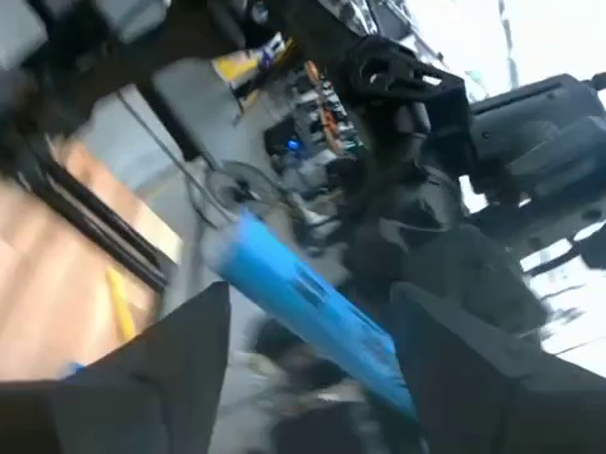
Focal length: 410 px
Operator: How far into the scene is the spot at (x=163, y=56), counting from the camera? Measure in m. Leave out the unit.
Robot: 0.47
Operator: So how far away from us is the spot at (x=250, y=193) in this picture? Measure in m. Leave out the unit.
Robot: 2.98
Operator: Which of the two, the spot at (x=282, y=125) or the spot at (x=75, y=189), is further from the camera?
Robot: spot at (x=282, y=125)
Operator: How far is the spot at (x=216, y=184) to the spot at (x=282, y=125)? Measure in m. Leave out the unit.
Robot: 2.93
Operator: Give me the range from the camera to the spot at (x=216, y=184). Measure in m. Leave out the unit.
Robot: 3.02
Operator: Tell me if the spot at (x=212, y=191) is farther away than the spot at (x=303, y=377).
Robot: Yes
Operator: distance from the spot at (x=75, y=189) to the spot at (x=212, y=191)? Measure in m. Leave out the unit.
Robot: 2.42
